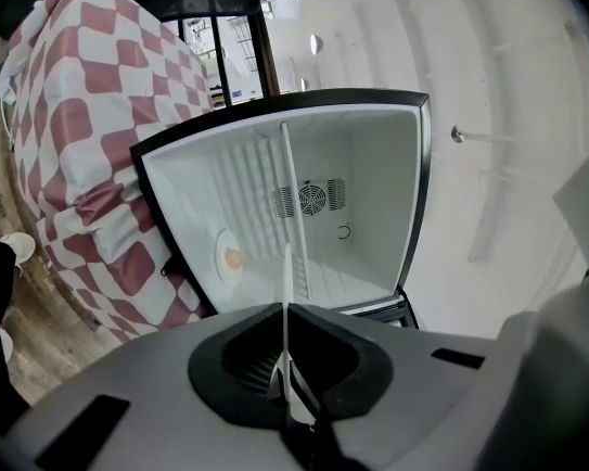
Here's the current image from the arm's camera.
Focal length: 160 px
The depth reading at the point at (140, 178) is 7.3 inches.
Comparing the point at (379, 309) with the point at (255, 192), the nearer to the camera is the point at (379, 309).
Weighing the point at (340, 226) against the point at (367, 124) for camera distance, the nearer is the point at (367, 124).
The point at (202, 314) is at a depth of 13.4 inches.
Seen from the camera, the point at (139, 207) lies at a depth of 8.0 inches.
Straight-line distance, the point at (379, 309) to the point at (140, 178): 19.9 inches.
